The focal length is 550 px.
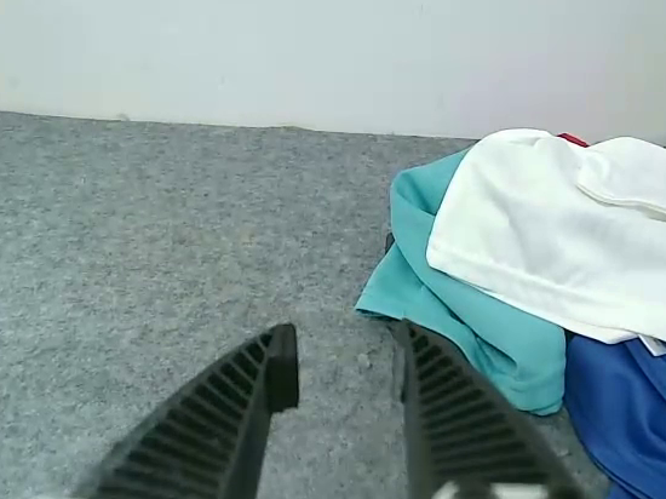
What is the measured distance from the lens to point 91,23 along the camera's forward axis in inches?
21.31

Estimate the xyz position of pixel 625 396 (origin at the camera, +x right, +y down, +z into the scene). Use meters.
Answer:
(0.165, 0.083, 0.310)

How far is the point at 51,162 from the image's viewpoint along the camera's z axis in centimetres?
53.2

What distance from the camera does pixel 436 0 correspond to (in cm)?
50.7

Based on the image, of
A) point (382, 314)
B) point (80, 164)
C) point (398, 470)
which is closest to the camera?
point (398, 470)

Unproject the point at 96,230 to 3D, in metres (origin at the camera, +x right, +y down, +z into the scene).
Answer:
(-0.197, -0.016, 0.456)

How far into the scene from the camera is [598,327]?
12.86 inches

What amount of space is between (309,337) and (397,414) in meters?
0.081

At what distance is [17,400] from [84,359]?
0.043 metres

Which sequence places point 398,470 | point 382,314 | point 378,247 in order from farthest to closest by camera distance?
1. point 378,247
2. point 382,314
3. point 398,470

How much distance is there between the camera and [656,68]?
535 millimetres

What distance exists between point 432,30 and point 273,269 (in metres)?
0.286

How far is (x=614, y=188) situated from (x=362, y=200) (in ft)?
0.677

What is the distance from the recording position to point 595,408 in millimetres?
321

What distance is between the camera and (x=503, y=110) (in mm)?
575

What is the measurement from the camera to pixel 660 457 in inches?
11.33

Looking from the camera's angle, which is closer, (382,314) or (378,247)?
(382,314)

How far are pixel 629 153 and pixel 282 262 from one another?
0.867ft

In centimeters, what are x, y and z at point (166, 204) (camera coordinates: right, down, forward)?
(-14.7, -4.0, 48.4)

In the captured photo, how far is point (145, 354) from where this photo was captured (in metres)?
0.361

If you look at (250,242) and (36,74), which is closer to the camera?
(250,242)

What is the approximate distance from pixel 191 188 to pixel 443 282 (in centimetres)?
25.0

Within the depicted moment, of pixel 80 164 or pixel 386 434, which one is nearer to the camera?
pixel 386 434
